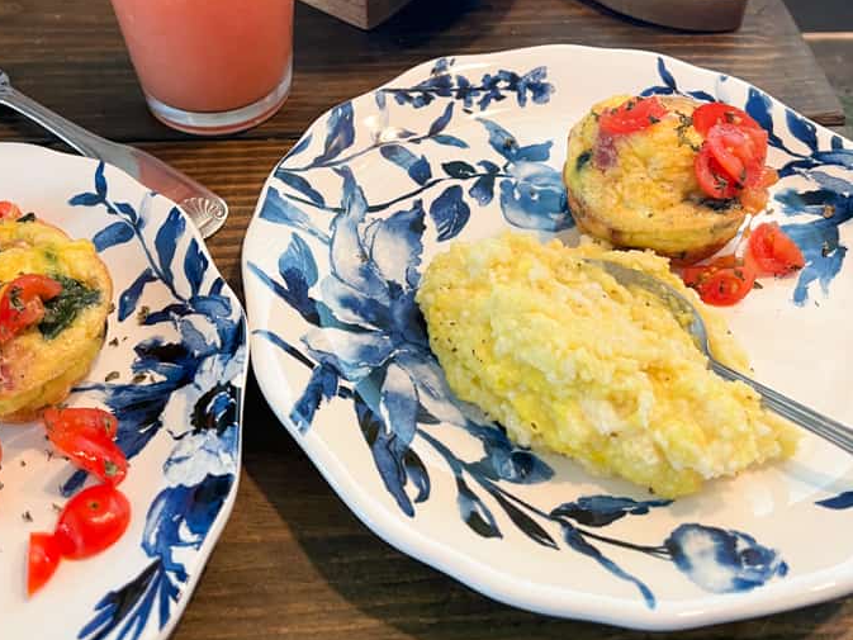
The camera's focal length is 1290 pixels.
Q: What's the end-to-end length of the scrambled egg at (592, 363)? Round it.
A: ~11 centimeters
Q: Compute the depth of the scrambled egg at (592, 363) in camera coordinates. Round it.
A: ~37 centimeters
